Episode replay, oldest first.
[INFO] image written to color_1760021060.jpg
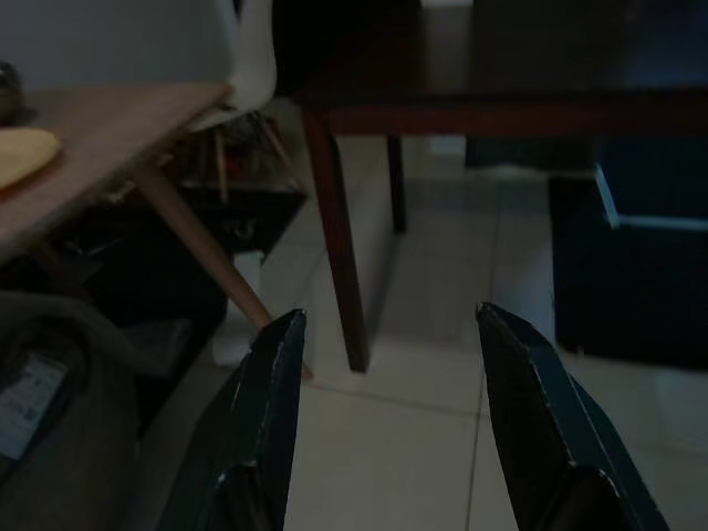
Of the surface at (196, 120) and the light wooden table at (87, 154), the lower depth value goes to the light wooden table at (87, 154).
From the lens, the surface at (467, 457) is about 88 cm away.
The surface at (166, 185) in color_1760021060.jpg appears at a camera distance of 71 cm.
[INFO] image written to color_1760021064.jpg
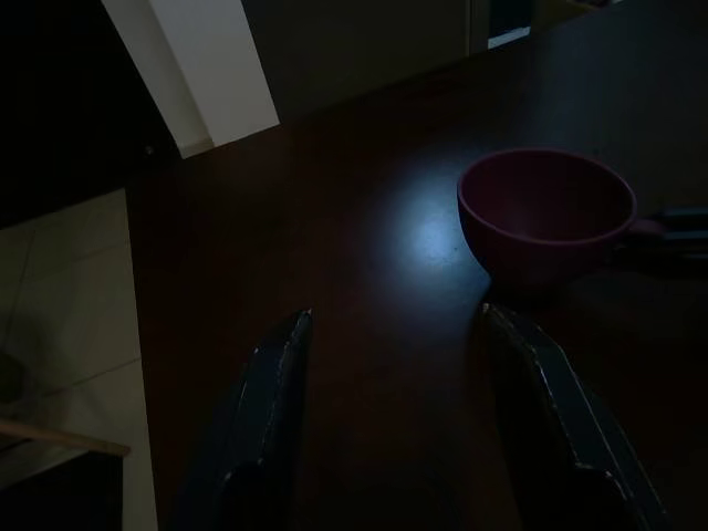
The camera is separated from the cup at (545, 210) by 30 cm.
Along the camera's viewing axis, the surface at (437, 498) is 20 cm out.
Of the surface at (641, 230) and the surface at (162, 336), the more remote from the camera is the surface at (162, 336).
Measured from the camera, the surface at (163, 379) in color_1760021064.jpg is 27 cm away.
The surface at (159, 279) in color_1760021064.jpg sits 34 cm from the camera.
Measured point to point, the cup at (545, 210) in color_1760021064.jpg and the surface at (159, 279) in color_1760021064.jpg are 28 cm apart.
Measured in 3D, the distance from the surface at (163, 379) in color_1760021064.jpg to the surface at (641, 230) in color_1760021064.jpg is 29 cm.
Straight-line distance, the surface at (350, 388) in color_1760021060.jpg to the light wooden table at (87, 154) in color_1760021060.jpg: 71 cm.
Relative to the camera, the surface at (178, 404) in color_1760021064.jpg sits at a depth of 26 cm.
